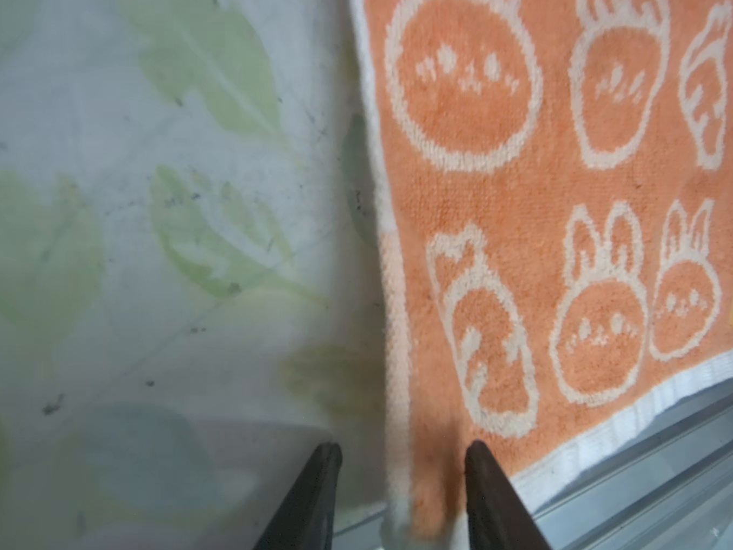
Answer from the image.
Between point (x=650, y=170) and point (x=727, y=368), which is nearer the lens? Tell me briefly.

Between point (x=727, y=368) and point (x=650, y=170), the one more in the foreground is point (x=650, y=170).

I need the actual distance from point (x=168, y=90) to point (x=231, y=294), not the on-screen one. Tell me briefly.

The distance of point (x=168, y=90) from point (x=231, y=294) is about 4 cm.

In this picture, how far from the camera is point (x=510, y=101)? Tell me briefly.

From the lens, point (x=510, y=101) is about 10 cm away.

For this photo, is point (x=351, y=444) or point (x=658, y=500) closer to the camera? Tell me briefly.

Comparing point (x=351, y=444) with point (x=658, y=500), the nearer to the camera is point (x=351, y=444).

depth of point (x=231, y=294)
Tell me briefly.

The depth of point (x=231, y=294) is 9 cm.

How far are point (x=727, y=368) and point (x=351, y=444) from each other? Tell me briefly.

A string stretched from point (x=727, y=368) to point (x=351, y=444) would measure 20 cm.

